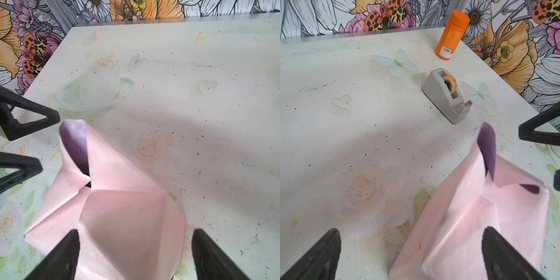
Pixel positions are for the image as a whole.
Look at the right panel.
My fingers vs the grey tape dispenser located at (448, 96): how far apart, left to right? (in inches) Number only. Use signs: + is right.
+3.3
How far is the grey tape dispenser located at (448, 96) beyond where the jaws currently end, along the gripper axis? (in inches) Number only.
12.4
